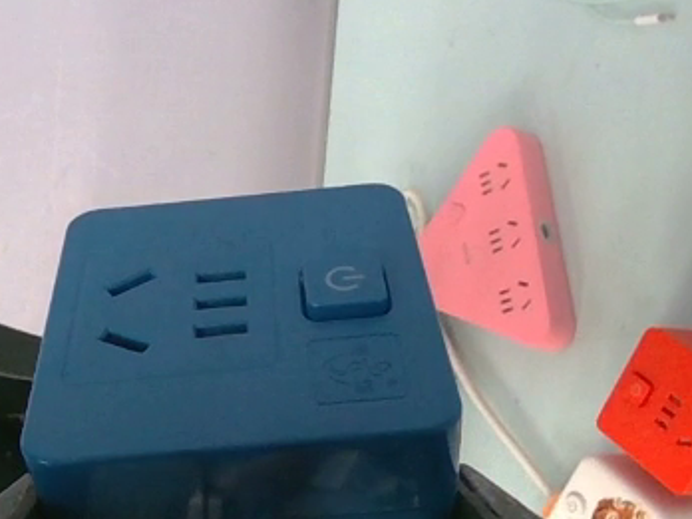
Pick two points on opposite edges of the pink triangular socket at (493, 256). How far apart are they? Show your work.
Actual span ~ 12.6 cm
Edge pixels: (476, 156), (507, 335)
Apparent span = sqrt((507 - 476)**2 + (335 - 156)**2) = 182 px
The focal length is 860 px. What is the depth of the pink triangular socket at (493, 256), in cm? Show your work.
Distance = focal length * actual span / apparent span = 860 * 12.6 / 182 = 59.5 cm
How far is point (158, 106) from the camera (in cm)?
80.8
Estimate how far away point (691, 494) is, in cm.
38.7
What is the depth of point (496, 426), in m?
0.586
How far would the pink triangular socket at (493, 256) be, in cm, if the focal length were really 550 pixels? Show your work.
Distance = focal length * actual span / apparent span = 550 * 12.6 / 182 = 38.1 cm
